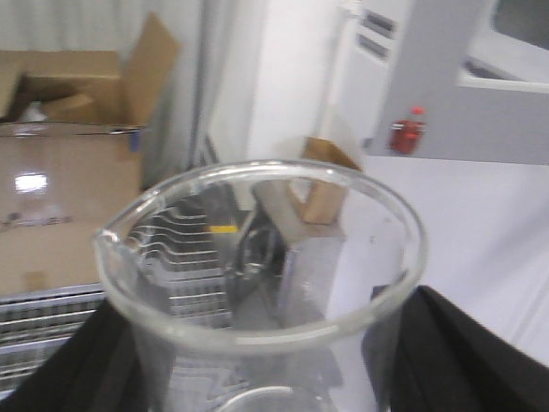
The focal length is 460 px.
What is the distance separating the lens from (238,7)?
5.168ft

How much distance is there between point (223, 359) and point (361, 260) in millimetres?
49

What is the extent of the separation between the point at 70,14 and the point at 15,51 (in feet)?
0.705

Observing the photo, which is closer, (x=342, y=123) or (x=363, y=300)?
(x=363, y=300)

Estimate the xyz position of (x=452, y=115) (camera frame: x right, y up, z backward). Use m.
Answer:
(0.209, 0.107, -0.547)

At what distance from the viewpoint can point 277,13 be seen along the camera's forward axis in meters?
1.498

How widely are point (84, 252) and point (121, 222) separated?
1.193 m

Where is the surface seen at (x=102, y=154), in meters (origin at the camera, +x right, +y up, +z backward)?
(-0.409, 0.124, -1.098)

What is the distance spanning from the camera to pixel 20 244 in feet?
3.731

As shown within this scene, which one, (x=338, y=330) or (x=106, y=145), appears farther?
(x=106, y=145)

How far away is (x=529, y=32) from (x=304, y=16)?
86.3 centimetres

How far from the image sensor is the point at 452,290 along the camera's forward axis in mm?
1019

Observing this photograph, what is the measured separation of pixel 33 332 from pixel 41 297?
9.5cm

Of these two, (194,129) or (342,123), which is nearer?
(342,123)

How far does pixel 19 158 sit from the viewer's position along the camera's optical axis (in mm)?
1030

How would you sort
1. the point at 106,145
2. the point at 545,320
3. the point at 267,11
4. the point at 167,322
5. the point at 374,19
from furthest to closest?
the point at 267,11, the point at 374,19, the point at 106,145, the point at 545,320, the point at 167,322

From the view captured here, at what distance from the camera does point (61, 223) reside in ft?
3.765

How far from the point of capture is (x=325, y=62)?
63.63 inches

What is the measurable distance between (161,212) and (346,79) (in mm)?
1416

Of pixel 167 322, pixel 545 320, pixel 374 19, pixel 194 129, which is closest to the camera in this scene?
pixel 167 322

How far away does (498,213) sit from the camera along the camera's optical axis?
2.921 ft

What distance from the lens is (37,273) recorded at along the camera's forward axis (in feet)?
3.918

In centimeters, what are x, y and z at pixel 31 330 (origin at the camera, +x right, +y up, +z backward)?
(-61.6, -31.4, -118.3)
